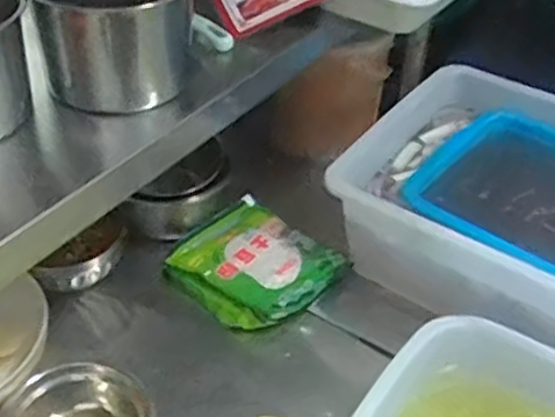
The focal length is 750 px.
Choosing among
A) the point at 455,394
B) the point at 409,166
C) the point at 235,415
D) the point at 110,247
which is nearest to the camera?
the point at 455,394

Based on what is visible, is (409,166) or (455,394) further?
(409,166)

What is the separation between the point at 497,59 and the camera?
1.314 metres

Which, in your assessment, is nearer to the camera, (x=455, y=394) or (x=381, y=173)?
(x=455, y=394)

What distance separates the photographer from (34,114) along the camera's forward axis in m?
0.692

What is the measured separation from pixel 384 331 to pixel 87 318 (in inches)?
14.91

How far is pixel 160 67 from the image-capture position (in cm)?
69.6

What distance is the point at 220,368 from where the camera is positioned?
2.895 feet

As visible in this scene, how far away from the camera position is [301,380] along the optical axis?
2.855 ft

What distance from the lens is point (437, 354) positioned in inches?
30.33

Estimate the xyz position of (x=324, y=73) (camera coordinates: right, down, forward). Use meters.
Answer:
(0.073, -0.209, 1.159)

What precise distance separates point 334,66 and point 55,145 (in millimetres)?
552

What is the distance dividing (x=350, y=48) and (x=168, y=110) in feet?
1.479

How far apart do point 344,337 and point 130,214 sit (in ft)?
1.021

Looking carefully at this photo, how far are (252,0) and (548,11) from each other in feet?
1.806

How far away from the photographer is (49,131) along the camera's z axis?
2.326 feet

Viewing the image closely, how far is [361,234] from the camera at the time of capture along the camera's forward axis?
0.975 meters

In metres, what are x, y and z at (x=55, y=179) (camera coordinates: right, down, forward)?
(-0.218, -0.028, 0.729)

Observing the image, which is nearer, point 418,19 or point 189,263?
point 418,19

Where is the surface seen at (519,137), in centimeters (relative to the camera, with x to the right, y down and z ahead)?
(34.0, -10.0, 105.9)

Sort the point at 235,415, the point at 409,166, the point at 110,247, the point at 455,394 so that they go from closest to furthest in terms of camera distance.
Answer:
the point at 455,394 → the point at 235,415 → the point at 110,247 → the point at 409,166

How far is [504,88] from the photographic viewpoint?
113.3cm

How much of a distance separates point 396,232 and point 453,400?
217mm
